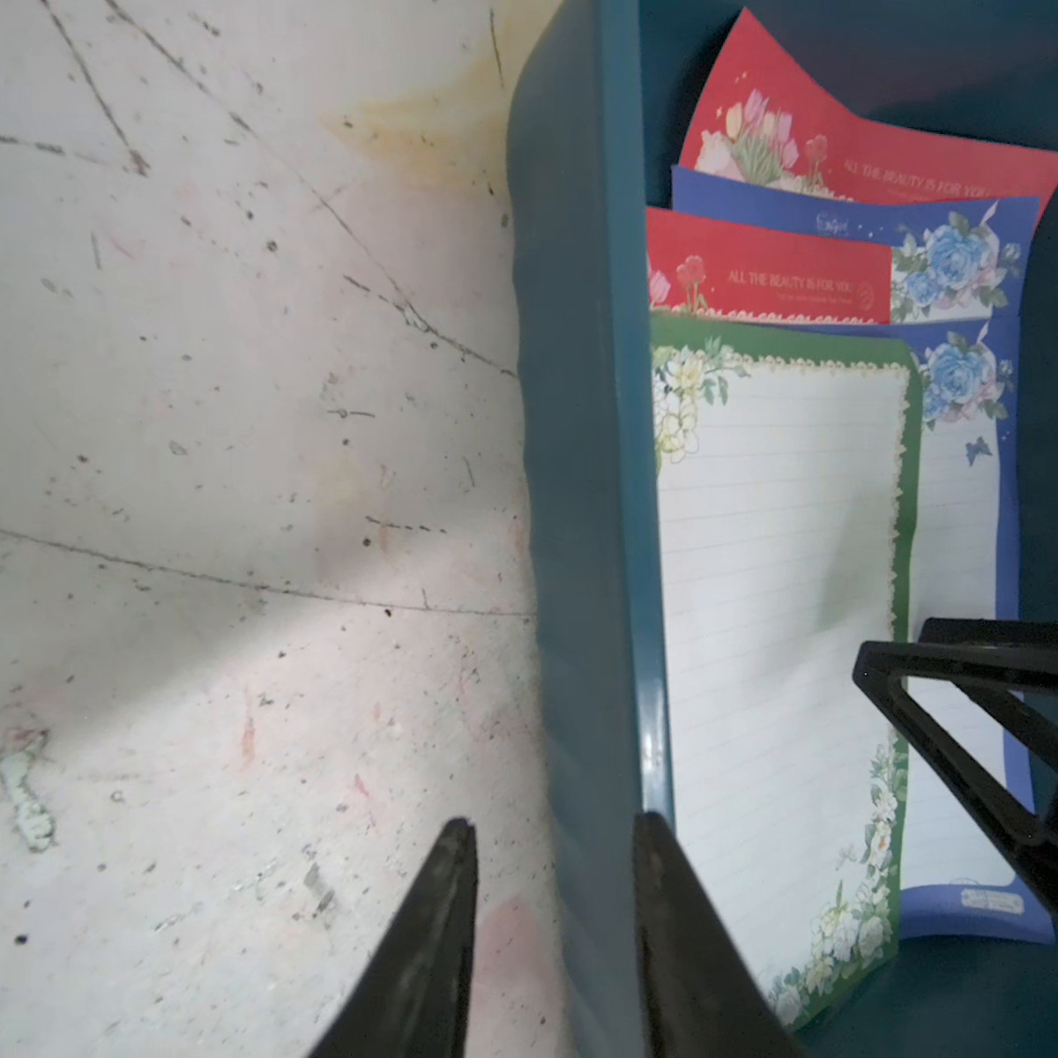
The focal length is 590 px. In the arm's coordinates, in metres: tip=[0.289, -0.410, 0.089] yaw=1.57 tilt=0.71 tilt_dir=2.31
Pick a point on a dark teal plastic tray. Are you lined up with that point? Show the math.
Dark teal plastic tray: at (1005, 71)
Spot straight below the gripper: (412, 718)
Error right in the picture ≈ 0.194 m
Error up in the picture ≈ 0.192 m
Picture right, in the arm's axes = (cos(yaw), sin(yaw)) = (cos(1.57), sin(1.57)) = (0.001, 1.000)
Picture up, in the arm's axes = (-sin(yaw), cos(yaw)) = (-1.000, 0.001)
Move = error right × picture right + error up × picture up = 0.194 × (0.001, 1.000) + 0.192 × (-1.000, 0.001) = (-0.192, 0.194) m
Goal = tip + move = (0.289, -0.410) + (-0.192, 0.194) = (0.097, -0.216) m
Distance to move = √((-0.192)² + 0.194²) = 0.273 m
Lined up (within 0.02 m)? 0.273 ≥ 0.02, so no
